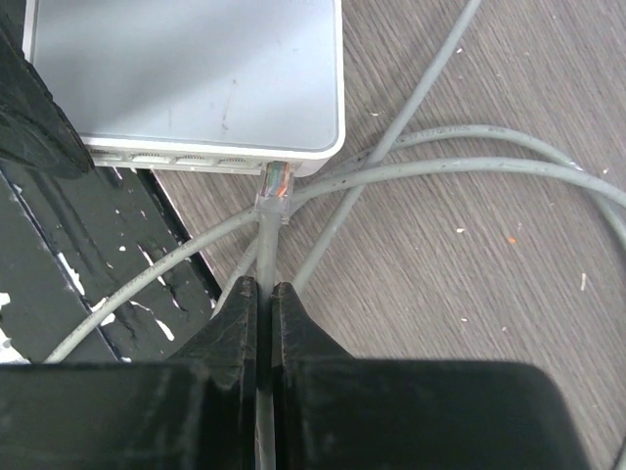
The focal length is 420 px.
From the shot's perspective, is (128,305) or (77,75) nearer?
(77,75)

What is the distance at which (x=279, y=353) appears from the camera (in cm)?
8.5

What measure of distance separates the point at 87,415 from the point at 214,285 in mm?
196

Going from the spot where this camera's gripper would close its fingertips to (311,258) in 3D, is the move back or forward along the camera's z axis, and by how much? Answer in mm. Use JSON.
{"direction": "forward", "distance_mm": 72}

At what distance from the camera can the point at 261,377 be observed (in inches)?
4.21

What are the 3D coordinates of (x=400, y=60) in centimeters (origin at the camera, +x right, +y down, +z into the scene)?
(4.5, -9.2, 22.7)

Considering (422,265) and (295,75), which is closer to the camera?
(295,75)

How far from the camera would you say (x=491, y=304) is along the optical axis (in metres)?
0.242

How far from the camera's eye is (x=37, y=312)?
208 millimetres

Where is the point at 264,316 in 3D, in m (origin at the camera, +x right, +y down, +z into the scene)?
(-0.012, 0.020, 0.105)

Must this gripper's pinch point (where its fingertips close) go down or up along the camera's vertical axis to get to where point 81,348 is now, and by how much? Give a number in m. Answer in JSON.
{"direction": "down", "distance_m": 0.040}

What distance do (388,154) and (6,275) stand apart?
0.691 ft

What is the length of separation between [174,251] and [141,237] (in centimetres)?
2.0

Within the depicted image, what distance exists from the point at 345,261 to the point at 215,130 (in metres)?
0.120

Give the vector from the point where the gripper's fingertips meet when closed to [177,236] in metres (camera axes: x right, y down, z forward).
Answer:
(-0.055, -0.019, 0.070)

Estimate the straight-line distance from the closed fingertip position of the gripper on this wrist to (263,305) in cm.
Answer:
3.0

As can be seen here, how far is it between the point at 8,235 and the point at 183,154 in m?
0.138

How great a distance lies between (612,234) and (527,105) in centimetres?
8.7

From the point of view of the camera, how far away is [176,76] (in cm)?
13.1

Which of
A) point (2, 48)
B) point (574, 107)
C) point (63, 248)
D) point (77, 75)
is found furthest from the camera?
point (574, 107)

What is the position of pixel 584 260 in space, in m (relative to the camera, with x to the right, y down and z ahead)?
(0.150, 0.015, 0.247)

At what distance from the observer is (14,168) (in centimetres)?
20.4

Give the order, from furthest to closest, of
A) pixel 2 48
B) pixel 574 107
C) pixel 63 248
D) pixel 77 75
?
1. pixel 574 107
2. pixel 63 248
3. pixel 77 75
4. pixel 2 48

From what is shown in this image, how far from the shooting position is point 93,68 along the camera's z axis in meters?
0.125

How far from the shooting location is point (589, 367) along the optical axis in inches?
9.90

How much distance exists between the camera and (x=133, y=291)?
0.700 ft

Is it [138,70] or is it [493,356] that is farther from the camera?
[493,356]
